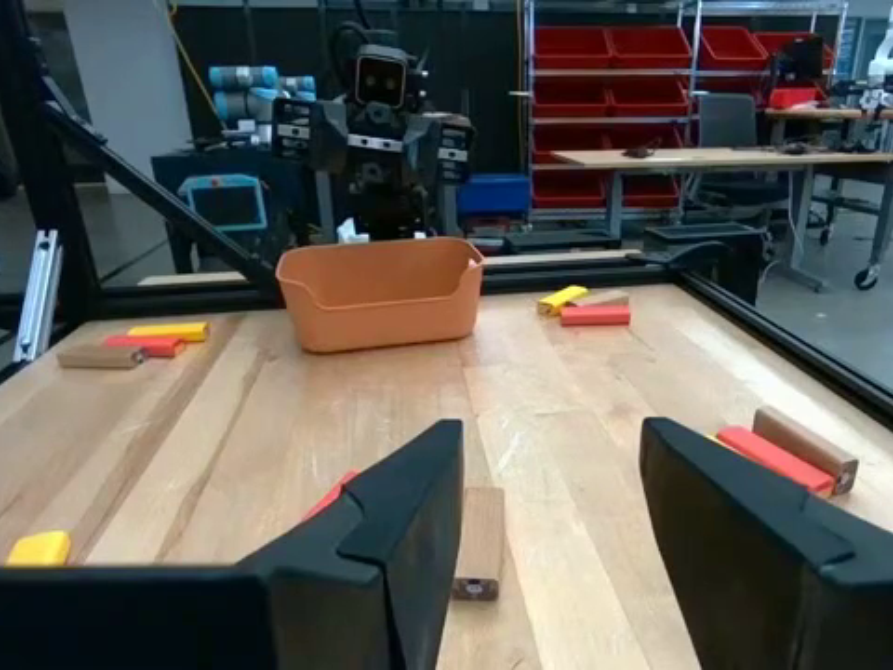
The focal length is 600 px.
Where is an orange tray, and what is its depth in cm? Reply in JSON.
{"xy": [373, 285], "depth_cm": 69.1}
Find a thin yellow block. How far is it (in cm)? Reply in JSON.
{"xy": [190, 332], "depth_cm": 61.8}
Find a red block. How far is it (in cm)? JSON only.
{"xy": [609, 315], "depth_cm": 64.8}
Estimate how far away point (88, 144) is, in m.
0.625
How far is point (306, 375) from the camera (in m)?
0.547
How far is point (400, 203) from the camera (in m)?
0.689
